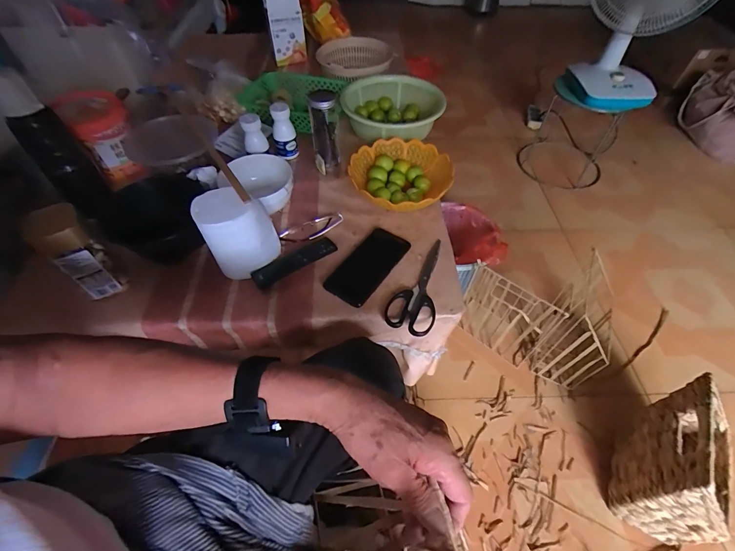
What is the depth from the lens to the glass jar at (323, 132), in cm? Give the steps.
Edges: (320, 89), (325, 175)
True size parallel to the image plane ≈ 17.2 cm
Size in pixels = sqrt((325 - 320)^2 + (175 - 89)^2) = 86 px
Focal length ≈ 350 px
Depth = focal length * true size / size in pixels = 350 * 17.2 / 86 = 70.0 cm
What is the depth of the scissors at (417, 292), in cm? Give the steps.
Edges: (441, 243), (383, 317)
True size parallel to the image plane ≈ 15.4 cm
Size in pixels = sqrt((441 - 383)^2 + (317 - 243)^2) = 94 px
Depth = focal length * true size / size in pixels = 350 * 15.4 / 94 = 57.3 cm
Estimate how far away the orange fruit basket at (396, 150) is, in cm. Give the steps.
Edges: (347, 174), (454, 174)
True size parallel to the image plane ≈ 21.2 cm
Size in pixels = 454 - 347 = 107 px
Depth = focal length * true size / size in pixels = 350 * 21.2 / 107 = 69.3 cm
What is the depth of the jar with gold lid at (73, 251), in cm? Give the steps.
Edges: (39, 208), (104, 298)
True size parallel to the image plane ≈ 16.3 cm
Size in pixels = sqrt((104 - 39)^2 + (298 - 208)^2) = 111 px
Depth = focal length * true size / size in pixels = 350 * 16.3 / 111 = 51.4 cm
